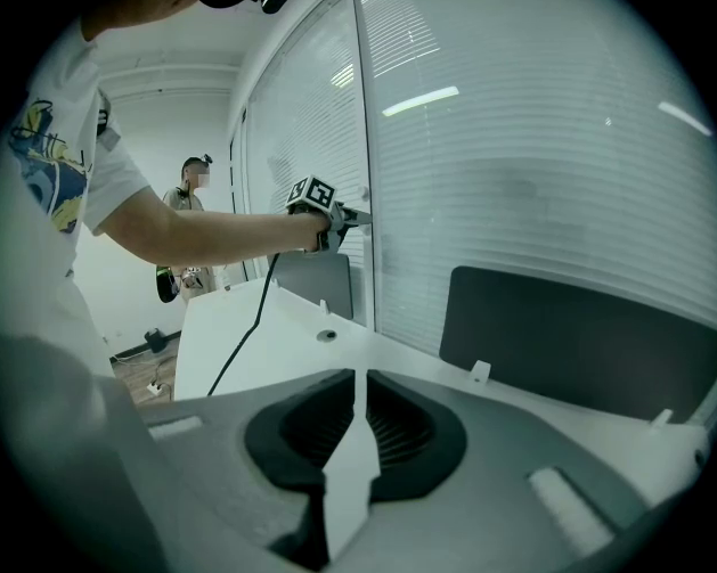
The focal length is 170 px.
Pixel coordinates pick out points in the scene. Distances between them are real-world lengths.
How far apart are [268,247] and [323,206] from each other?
12.8 cm

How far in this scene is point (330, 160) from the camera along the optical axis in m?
0.499

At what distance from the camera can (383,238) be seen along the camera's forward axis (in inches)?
18.00

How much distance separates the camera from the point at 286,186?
731 millimetres

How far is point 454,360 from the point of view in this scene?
0.363 meters

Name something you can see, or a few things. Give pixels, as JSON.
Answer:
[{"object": "person", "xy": [190, 221]}]

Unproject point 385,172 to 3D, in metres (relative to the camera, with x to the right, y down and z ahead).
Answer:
(0.071, -0.295, 0.395)

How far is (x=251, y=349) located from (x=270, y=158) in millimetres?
991

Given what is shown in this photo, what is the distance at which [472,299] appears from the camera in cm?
30.9

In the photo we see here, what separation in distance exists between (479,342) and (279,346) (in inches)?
21.47

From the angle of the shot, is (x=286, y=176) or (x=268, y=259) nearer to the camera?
(x=286, y=176)

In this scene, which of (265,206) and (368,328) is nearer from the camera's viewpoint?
(368,328)

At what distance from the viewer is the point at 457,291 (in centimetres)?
32.8

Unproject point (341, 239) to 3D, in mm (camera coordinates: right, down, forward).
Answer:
(-40, -109, 393)

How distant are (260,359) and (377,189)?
0.589m

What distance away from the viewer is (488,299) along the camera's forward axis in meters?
0.286

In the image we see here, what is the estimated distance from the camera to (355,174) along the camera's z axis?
45.2 centimetres

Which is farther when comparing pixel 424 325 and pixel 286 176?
pixel 286 176
